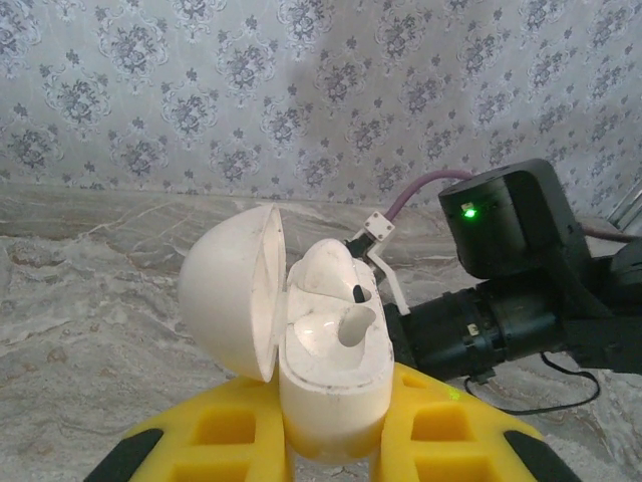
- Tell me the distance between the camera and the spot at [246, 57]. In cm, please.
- 44.2 centimeters.
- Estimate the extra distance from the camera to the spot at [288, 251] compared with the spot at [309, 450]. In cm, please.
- 40.4 centimeters.
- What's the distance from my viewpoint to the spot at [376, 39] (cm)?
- 46.4 centimeters.
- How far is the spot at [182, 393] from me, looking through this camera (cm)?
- 31.5 centimeters.
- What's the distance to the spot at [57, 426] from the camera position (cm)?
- 27.6 centimeters.
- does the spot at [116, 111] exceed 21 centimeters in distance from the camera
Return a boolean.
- True
